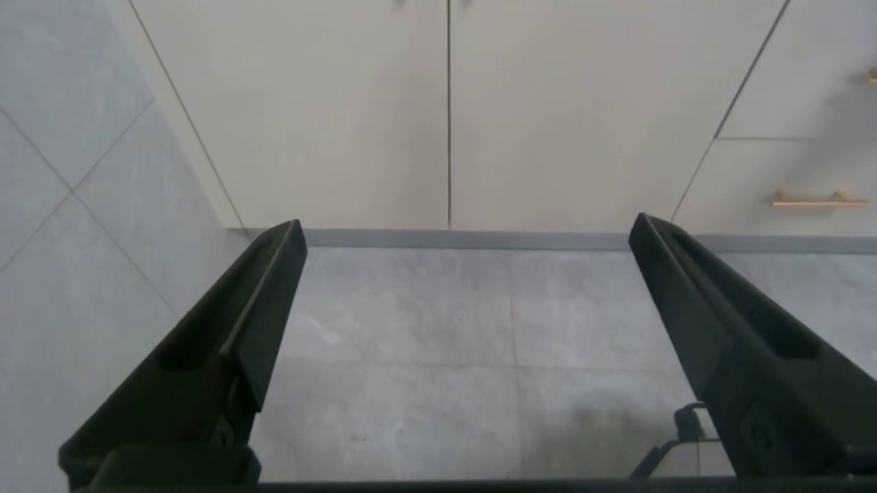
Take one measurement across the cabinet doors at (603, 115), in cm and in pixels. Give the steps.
Actual size ≈ 41.8 cm
Edge pixels: (451, 115), (722, 115)
Size in the image = 722 − 451 = 271 px
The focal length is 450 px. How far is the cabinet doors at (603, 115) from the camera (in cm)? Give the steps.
Distance from the camera = focal length × actual size / size in the image = 450 × 41.8 / 271 = 69.4 cm
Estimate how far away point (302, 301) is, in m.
0.927
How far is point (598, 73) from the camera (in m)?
0.632
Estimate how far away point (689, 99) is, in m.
0.660
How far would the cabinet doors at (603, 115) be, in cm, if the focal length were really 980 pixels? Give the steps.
Distance from the camera = focal length × actual size / size in the image = 980 × 41.8 / 271 = 151.2 cm
